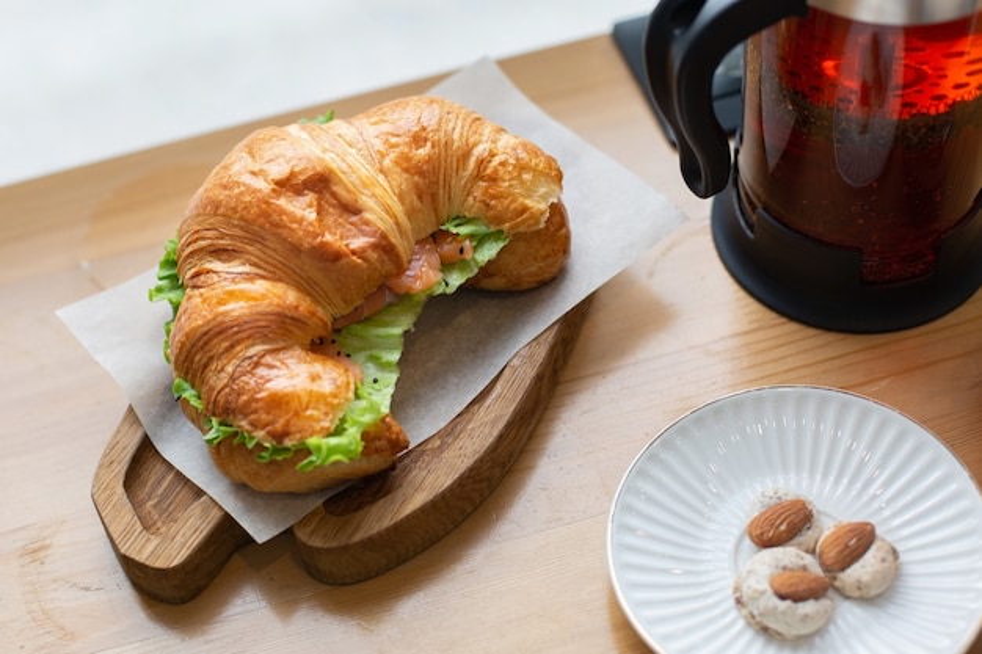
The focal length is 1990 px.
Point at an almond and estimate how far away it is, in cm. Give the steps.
Position in the image: (778, 523)
Endpoints: (750, 538), (808, 507)
Size in pixels = √((808 − 750)² + (538 − 507)²) = 66 px
Real size ≈ 2.3 cm
Distance from the camera = focal length × real size / size in pixels = 1990 × 2.3 / 66 = 69.3 cm
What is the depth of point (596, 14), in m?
0.997
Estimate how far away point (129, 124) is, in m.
0.966
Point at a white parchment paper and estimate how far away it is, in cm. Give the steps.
Position in the image: (440, 333)
Endpoints: (148, 427), (661, 196)
Size in pixels = √((661 − 148)² + (427 − 196)²) = 563 px
Real size ≈ 22.0 cm
Distance from the camera = focal length × real size / size in pixels = 1990 × 22.0 / 563 = 77.8 cm
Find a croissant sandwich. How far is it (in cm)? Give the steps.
Position in the image: (342, 276)
Endpoints: (195, 424), (496, 126)
Size in pixels = √((496 − 195)² + (424 − 126)²) = 424 px
Real size ≈ 15.7 cm
Distance from the camera = focal length × real size / size in pixels = 1990 × 15.7 / 424 = 73.7 cm
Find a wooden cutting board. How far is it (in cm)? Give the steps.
Position in the image: (347, 521)
Endpoints: (116, 549), (531, 432)
Size in pixels = √((531 − 116)² + (549 − 432)²) = 431 px
Real size ≈ 15.6 cm
Distance from the camera = focal length × real size / size in pixels = 1990 × 15.6 / 431 = 72.0 cm
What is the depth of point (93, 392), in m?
0.785
